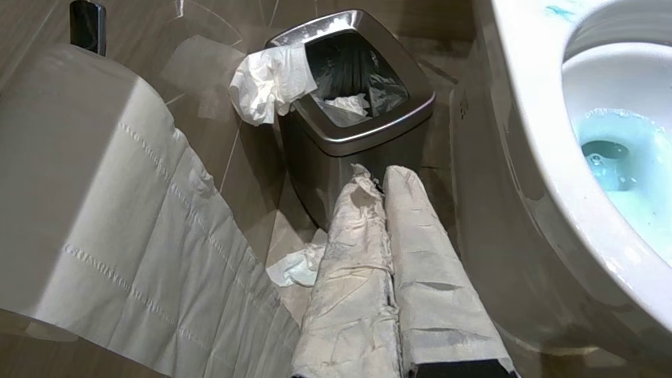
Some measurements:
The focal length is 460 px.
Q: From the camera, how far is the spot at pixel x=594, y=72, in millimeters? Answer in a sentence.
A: The camera is separated from the spot at pixel x=594, y=72 by 573 millimeters.
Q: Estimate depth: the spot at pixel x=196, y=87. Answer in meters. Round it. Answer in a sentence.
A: Relative to the camera, the spot at pixel x=196, y=87 sits at a depth of 0.47 meters.
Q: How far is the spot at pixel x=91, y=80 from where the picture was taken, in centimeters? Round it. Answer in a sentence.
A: The spot at pixel x=91, y=80 appears at a camera distance of 19 centimeters.
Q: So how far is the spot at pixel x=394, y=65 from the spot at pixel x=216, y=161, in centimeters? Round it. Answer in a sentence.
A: The direct distance between the spot at pixel x=394, y=65 and the spot at pixel x=216, y=161 works out to 28 centimeters.
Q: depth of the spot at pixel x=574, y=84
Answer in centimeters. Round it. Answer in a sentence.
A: The spot at pixel x=574, y=84 appears at a camera distance of 56 centimeters.
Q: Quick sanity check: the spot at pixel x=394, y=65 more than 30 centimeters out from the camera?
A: yep
